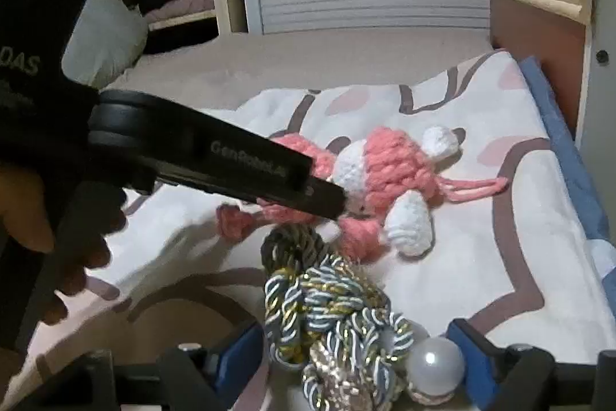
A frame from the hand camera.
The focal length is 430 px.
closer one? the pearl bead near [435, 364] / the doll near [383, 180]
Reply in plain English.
The nearer to the camera, of the pearl bead near [435, 364] and the doll near [383, 180], is the pearl bead.
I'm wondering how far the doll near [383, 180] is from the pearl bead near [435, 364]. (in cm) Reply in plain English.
From the pearl bead near [435, 364] to the doll near [383, 180] it is 12.1 cm.
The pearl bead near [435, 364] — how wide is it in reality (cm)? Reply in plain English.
To grasp the pearl bead near [435, 364], the gripper must open about 1.7 cm.
